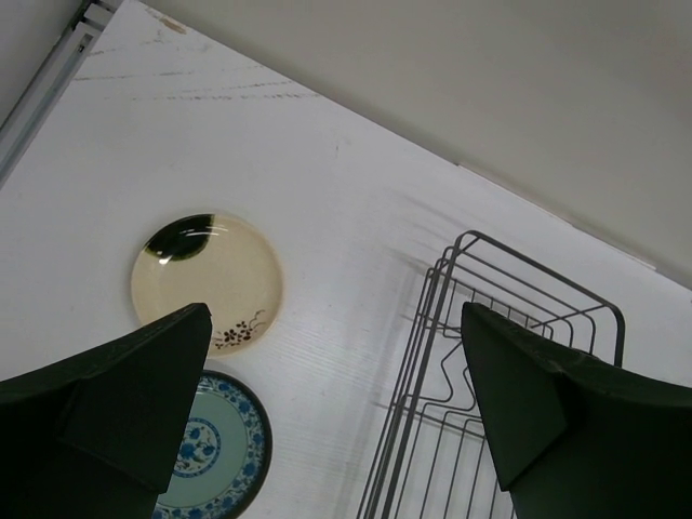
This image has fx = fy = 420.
Relative to the fingertips, the closer of the cream plate seen at (212,260) and the dish rack seen at (430,470) is the cream plate.
From the hand's current position, the blue-patterned plate seen at (224,454) is to the left.
The axial distance from the jaws to the blue-patterned plate seen at (224,454) is 3.5 cm.
